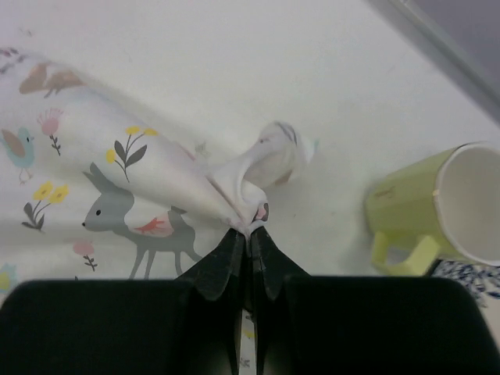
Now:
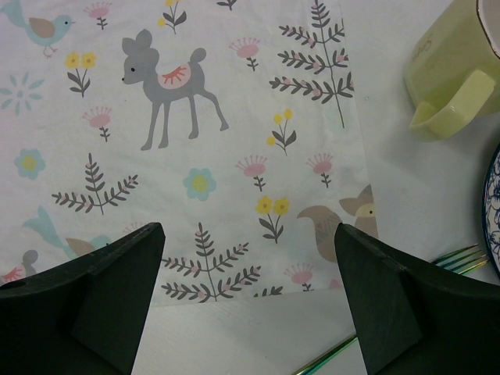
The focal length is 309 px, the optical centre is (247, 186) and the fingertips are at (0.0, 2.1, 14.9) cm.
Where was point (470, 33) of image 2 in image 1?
[427, 208]
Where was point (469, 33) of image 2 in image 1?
[425, 207]
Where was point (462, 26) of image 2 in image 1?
[419, 201]
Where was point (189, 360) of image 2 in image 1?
out of view
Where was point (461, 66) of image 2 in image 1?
[416, 227]
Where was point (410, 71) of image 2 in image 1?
[372, 205]
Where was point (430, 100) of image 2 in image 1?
[387, 235]
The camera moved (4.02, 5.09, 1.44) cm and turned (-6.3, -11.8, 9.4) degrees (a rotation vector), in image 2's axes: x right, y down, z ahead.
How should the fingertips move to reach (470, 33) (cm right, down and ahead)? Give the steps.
Match in image 1: (427, 208)
Lens distortion: small
Without the rotation = (427, 208) rotated by (6.3, 11.8, -9.4) degrees = (525, 134)
Shift in y = 134 - 33 = 101 px
Pixels from centre = 134 - 186 = -52 px
Depth = (focal length * move down - pixels from centre * move ahead) / shift = (309 * 5.09 - (-52) * 1.44) / 101 = (1572.81 - (-74.88)) / 101 = 1647.69 / 101 = 16.3 cm
Right of the camera ~ 12.0 cm
Down from the camera ~ -8.2 cm
From the fingertips = (right, down, depth) - fingertips = (12.0, -8.2, 16.3) - (0.0, 2.1, 14.9) = (12.0, -10.3, 1.4) cm
Between the fingers? no
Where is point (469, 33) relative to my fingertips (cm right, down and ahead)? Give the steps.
Match in image 1: (425, 207)
Lens distortion: small
Without the rotation = (425, 207) rotated by (6.3, 11.8, -9.4) degrees = (522, 134)
Shift in y = 134 - 33 = 101 px
Pixels from centre = 134 - 186 = -52 px
Depth = (focal length * move down - pixels from centre * move ahead) / shift = (309 * 5.09 - (-52) * 1.44) / 101 = (1572.81 - (-74.88)) / 101 = 1647.69 / 101 = 16.3 cm
Right of the camera ~ 11.9 cm
Down from the camera ~ -8.3 cm
From the fingertips = (right, down, depth) - fingertips = (11.9, -8.3, 16.3) - (0.0, 2.1, 14.9) = (11.9, -10.4, 1.4) cm
Between the fingers? no
